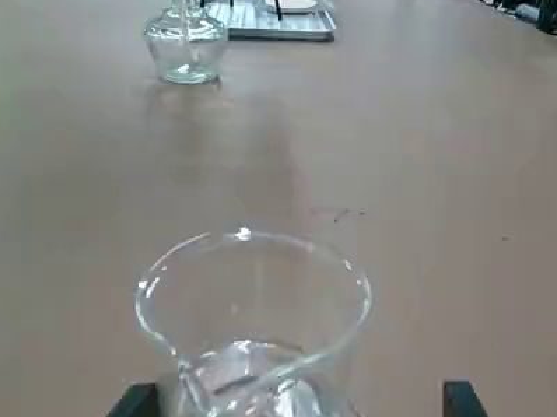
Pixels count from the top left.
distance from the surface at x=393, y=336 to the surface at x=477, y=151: 22cm
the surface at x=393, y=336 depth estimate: 23cm
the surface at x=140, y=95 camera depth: 49cm
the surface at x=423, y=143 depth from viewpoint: 41cm
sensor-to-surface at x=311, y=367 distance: 18cm
